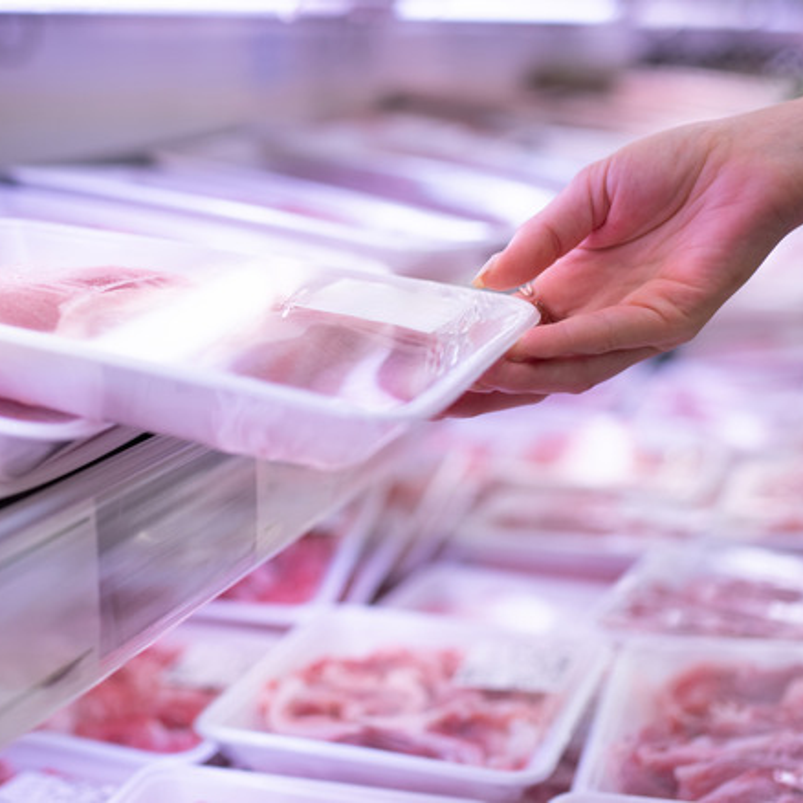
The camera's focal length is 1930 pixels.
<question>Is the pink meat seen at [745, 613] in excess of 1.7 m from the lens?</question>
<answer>no</answer>
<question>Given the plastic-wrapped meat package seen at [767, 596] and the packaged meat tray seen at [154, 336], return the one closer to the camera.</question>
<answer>packaged meat tray</answer>
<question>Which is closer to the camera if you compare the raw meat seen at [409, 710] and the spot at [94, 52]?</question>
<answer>raw meat seen at [409, 710]</answer>
